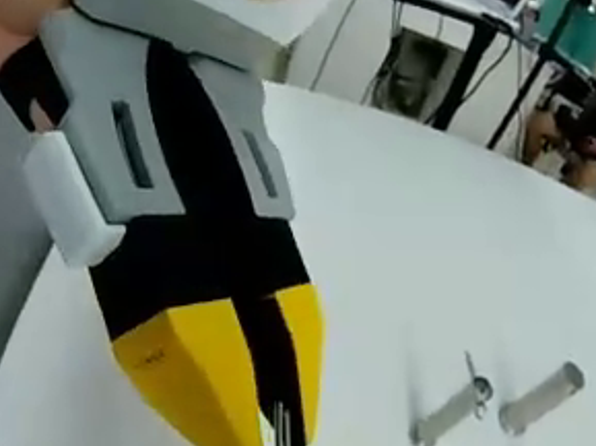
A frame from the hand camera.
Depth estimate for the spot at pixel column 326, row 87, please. 77.3 inches
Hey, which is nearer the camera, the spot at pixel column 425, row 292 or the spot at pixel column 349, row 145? the spot at pixel column 425, row 292
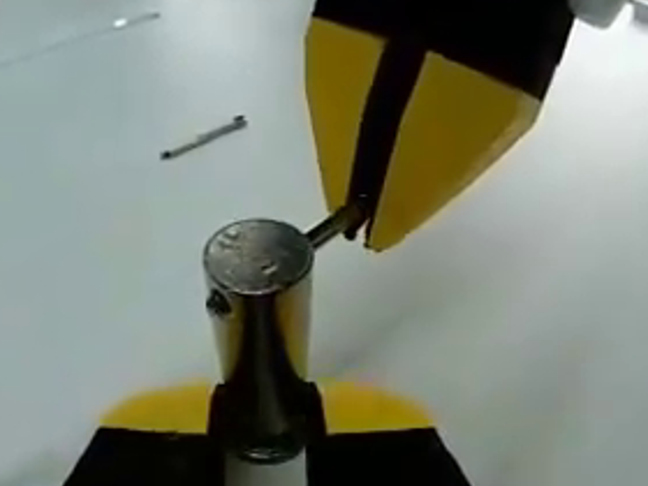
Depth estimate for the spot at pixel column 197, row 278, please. 6.7 inches
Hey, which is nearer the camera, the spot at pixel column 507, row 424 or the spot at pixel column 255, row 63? the spot at pixel column 507, row 424
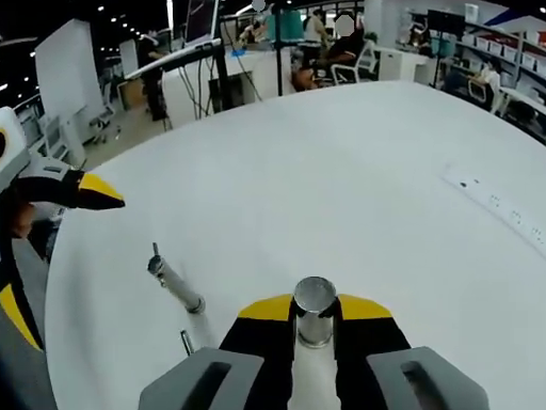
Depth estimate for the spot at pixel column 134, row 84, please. 136.8 inches
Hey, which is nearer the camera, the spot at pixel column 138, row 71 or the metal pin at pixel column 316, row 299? the metal pin at pixel column 316, row 299
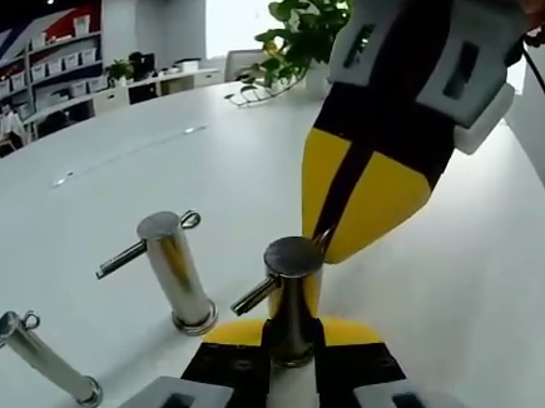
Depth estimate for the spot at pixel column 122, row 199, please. 9.9 inches
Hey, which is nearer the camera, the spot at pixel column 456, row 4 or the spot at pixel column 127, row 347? the spot at pixel column 456, row 4
